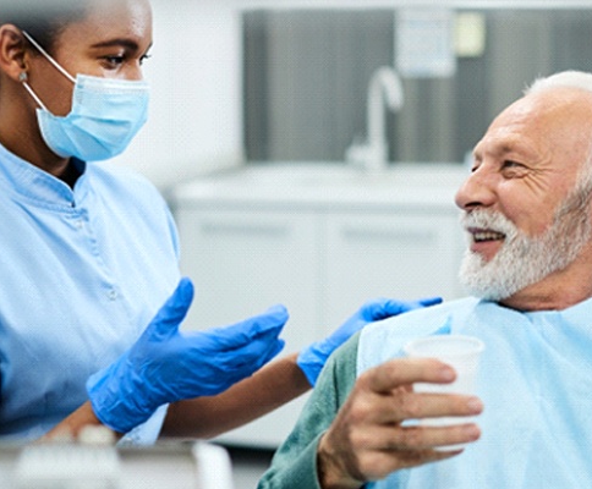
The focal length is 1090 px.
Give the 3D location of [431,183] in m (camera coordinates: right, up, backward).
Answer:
(0.53, 0.24, -4.29)

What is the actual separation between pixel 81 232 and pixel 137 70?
10.8 inches

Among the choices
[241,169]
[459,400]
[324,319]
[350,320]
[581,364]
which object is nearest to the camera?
[459,400]

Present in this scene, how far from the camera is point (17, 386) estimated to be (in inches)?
63.2

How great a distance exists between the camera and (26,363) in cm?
159

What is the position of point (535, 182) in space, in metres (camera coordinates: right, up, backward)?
(0.36, 0.09, -1.63)

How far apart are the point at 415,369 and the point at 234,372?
63cm

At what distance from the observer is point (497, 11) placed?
4204 millimetres

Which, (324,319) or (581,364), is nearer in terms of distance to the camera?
(581,364)

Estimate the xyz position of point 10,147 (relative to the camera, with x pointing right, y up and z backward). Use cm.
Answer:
(-44, 15, -169)

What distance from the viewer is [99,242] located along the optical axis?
178 cm

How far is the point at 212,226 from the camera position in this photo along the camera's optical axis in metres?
3.84

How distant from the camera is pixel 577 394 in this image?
1527mm

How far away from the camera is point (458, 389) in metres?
1.18

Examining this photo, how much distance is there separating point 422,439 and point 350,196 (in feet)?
8.64

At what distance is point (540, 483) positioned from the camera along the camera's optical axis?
145cm

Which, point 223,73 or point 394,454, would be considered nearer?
point 394,454

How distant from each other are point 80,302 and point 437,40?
9.43ft

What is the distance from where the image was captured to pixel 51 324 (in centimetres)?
161

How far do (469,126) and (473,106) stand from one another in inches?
3.1

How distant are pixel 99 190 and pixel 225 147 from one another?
8.42ft

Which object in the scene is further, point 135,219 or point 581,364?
point 135,219

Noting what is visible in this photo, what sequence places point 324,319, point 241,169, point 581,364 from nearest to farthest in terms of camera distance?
point 581,364
point 324,319
point 241,169
